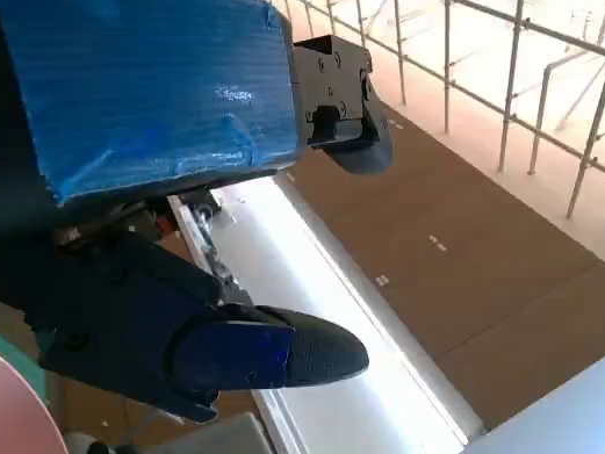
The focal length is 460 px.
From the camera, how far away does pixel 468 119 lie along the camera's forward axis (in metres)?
3.172

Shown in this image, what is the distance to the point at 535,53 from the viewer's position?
2.629 metres

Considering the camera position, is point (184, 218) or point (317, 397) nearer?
point (317, 397)

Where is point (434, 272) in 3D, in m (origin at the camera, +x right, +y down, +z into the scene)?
(0.600, 0.206, 2.058)

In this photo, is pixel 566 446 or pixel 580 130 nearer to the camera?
pixel 566 446

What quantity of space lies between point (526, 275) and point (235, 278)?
157.5cm

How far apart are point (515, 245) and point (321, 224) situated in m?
0.987

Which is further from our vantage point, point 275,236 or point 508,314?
point 275,236

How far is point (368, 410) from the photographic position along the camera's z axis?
1.859 metres

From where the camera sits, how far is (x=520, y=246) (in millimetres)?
2026

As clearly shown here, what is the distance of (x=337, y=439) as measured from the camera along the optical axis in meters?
1.809

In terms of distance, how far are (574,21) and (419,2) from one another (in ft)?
3.930

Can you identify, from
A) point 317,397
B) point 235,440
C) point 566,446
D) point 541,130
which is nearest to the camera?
point 566,446

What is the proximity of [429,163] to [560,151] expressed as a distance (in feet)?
2.687

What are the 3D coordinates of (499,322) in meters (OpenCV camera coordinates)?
(0.791, 0.382, 1.803)

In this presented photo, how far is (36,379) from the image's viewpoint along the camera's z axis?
1.857 feet

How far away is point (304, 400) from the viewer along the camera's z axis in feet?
6.431

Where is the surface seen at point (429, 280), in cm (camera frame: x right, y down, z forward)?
(56.8, 24.0, 203.6)

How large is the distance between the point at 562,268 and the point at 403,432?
94.8 cm

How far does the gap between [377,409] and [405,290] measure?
0.524m

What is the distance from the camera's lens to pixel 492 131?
3027 millimetres

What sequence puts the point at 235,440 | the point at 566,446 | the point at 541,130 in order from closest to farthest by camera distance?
the point at 566,446 < the point at 235,440 < the point at 541,130

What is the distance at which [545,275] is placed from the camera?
1888mm
